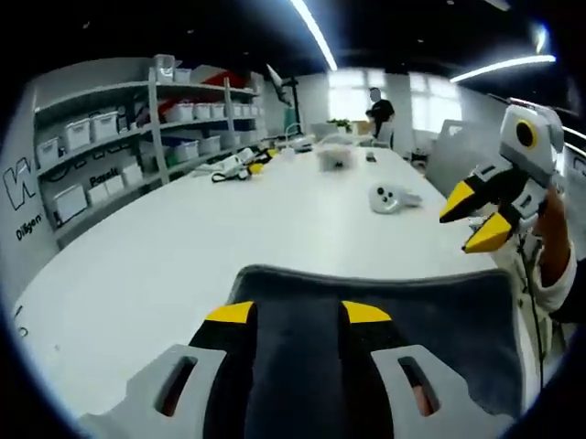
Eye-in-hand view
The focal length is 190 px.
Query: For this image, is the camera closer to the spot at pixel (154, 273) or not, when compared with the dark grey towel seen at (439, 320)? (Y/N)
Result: N
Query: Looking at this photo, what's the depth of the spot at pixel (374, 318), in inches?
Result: 3.4 in
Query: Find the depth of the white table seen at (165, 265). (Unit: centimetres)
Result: 26.1 cm
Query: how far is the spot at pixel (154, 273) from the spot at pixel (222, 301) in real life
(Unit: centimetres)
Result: 15.0 cm
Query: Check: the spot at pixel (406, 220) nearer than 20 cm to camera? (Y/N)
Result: N
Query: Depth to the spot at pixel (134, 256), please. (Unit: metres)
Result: 0.284 m
